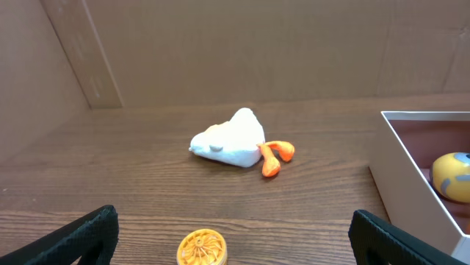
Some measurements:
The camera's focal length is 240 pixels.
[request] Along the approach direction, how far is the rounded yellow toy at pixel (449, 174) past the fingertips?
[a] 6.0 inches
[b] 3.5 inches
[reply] a
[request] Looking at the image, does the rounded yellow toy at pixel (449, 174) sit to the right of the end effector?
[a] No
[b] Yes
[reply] b
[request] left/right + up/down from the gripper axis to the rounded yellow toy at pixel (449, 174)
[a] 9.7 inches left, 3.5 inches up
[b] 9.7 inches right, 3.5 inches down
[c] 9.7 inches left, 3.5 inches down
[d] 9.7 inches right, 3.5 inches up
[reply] b
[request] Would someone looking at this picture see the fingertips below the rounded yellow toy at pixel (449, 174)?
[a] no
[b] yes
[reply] b
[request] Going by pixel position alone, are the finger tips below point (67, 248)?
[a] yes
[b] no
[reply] b
